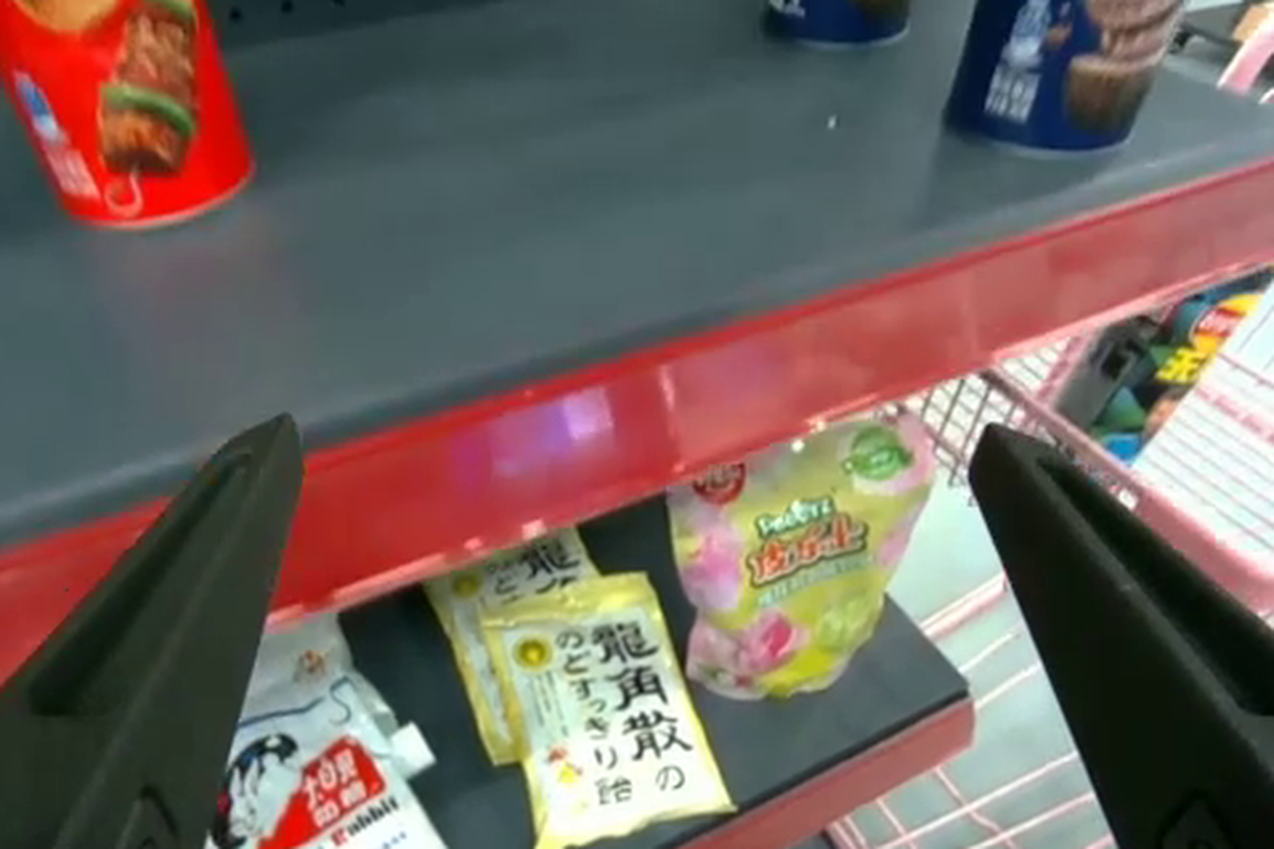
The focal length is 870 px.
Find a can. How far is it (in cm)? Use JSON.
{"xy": [110, 65], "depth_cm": 25.6}
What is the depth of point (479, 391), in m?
0.23
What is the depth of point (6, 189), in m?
0.32
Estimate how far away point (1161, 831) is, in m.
0.09
